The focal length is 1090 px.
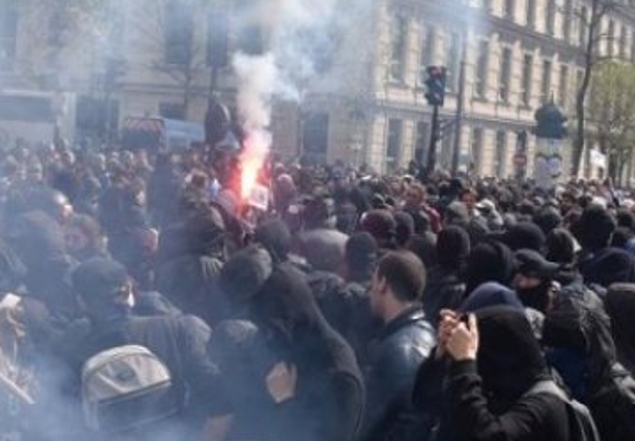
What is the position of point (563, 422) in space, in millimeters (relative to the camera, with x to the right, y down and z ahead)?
(696, 572, 3169)

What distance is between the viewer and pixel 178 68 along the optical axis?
1355 inches

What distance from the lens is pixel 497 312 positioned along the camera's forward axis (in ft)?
10.9

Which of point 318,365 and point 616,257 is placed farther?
point 616,257

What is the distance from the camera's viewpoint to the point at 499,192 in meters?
14.8

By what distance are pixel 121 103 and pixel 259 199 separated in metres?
26.6

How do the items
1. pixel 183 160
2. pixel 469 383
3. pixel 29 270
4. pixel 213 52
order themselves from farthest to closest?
pixel 213 52
pixel 183 160
pixel 29 270
pixel 469 383

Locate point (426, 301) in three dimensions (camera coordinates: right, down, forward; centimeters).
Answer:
(63, 47, 642)

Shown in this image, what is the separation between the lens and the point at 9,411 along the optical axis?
13.0ft

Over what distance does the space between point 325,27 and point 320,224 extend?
15.1m

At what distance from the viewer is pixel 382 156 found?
37.5 meters

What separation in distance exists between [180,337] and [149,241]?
4.14 metres

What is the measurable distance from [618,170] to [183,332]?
2011 inches

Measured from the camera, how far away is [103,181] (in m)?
13.0

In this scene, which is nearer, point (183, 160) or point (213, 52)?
point (183, 160)

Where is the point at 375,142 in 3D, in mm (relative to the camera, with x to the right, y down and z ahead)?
(1943, -2644, 36771)

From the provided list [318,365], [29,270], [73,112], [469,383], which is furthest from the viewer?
[73,112]

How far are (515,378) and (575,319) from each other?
2.56ft

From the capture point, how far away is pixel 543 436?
3127 millimetres

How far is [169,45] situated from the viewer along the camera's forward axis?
34254mm

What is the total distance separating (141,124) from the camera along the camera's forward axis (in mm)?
24434

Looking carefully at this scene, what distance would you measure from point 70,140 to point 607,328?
28.5 metres

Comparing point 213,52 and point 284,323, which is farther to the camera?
point 213,52
